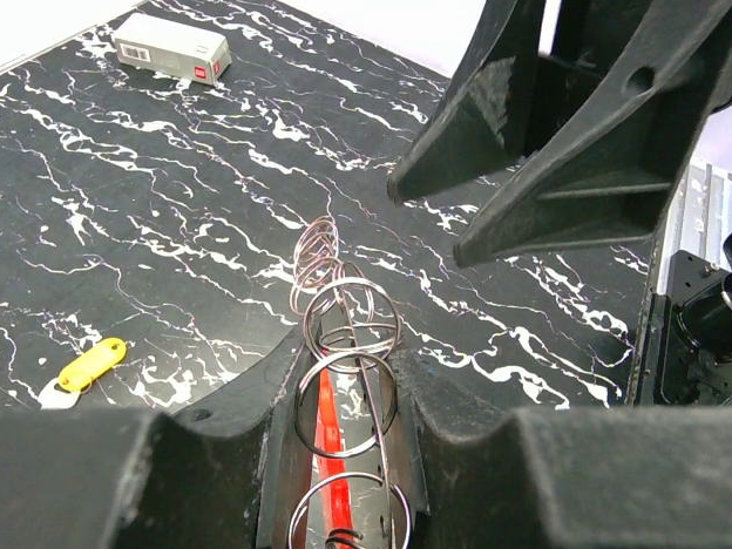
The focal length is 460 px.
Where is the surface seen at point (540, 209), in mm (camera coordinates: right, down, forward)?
(63, -24, 168)

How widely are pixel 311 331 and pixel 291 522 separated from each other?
2.10 inches

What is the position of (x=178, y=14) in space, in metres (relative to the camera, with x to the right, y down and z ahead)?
(-0.248, -0.345, 0.600)

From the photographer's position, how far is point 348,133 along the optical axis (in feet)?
1.73

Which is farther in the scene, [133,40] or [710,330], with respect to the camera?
[133,40]

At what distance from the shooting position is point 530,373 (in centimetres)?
39.3

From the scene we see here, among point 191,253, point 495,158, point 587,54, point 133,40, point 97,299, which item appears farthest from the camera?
point 133,40

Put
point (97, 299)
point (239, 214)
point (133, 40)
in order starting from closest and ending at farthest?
point (97, 299) < point (239, 214) < point (133, 40)

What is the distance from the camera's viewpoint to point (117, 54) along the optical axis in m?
0.52

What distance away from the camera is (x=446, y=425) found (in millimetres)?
69

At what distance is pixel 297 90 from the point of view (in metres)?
0.55

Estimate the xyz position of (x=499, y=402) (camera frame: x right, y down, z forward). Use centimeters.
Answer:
(10.8, 10.4, 37.3)

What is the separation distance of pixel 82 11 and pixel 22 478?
0.71 m

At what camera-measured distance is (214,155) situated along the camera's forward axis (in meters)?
0.47

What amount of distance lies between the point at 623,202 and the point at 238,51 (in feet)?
1.77

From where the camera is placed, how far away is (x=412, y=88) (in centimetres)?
59.9

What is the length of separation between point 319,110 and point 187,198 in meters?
0.20

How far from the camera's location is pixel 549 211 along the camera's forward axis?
0.17 metres

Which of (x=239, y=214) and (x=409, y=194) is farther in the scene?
(x=239, y=214)

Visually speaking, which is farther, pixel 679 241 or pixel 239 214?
pixel 679 241

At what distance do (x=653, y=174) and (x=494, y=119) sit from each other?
0.07 meters

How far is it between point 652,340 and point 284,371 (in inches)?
17.57

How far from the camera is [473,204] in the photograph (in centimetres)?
49.8
